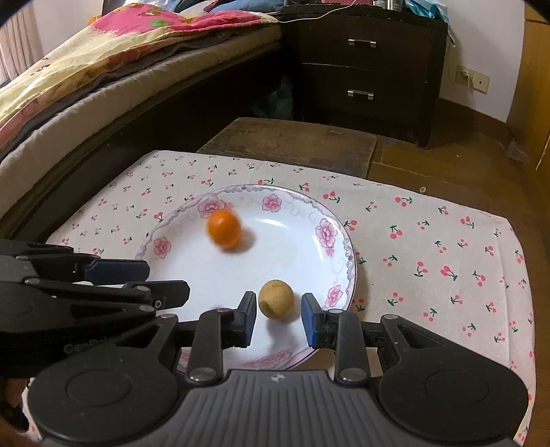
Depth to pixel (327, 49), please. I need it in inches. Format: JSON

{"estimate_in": 27.0}

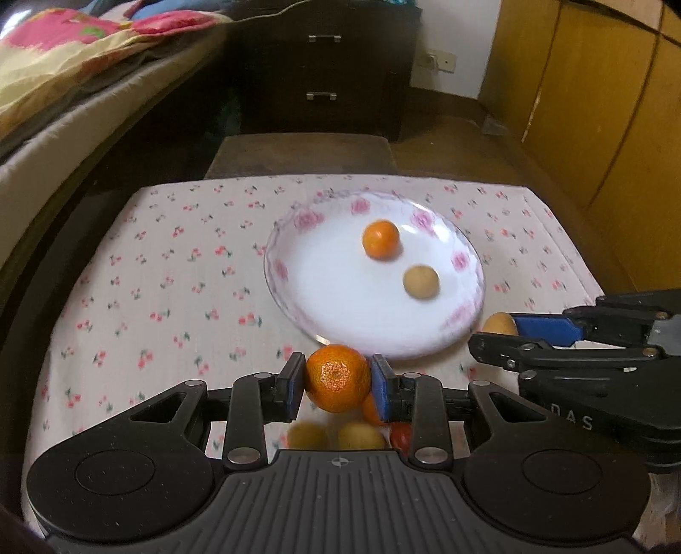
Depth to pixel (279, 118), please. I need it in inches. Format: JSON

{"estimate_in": 36.1}

